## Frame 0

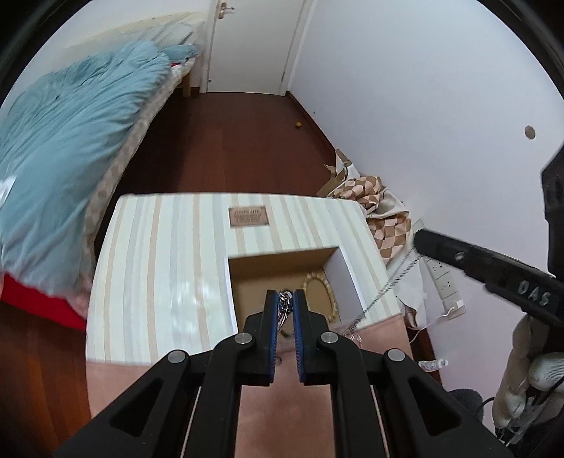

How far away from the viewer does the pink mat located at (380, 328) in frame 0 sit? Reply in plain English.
Depth: 342 millimetres.
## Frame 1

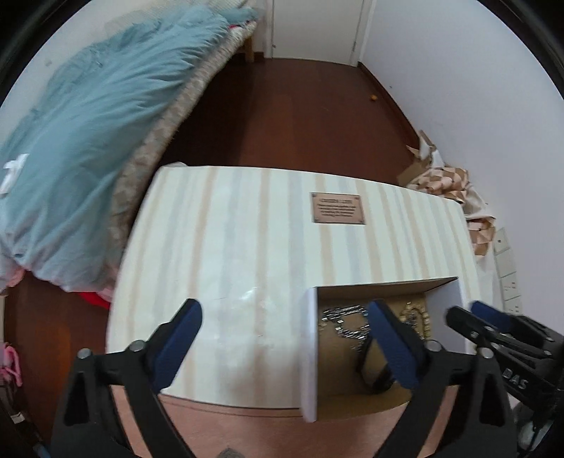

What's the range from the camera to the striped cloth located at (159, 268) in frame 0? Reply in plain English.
About 315 millimetres from the camera.
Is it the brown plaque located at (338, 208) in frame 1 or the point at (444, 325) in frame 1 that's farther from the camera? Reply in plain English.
The brown plaque located at (338, 208) in frame 1 is the more distant one.
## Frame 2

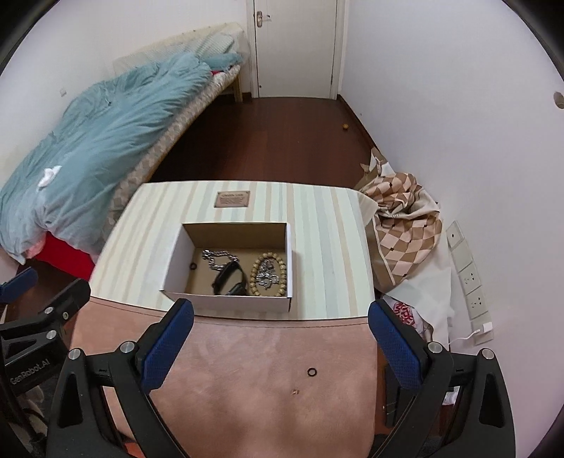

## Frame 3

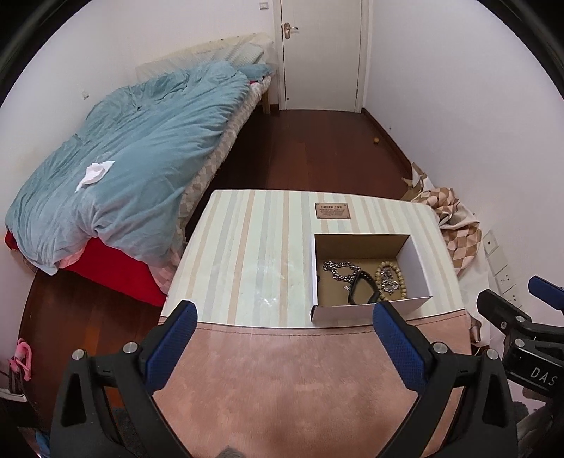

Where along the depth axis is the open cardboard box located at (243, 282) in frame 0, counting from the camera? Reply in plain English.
Close to 336 millimetres.
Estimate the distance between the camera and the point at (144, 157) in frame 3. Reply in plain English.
Its depth is about 397 millimetres.
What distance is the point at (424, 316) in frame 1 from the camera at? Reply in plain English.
I'd estimate 225 millimetres.
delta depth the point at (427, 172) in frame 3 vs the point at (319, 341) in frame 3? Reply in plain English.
Estimated 774 millimetres.
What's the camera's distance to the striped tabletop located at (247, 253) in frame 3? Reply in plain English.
Depth: 403 millimetres.
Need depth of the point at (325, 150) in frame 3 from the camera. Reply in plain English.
Around 1496 millimetres.
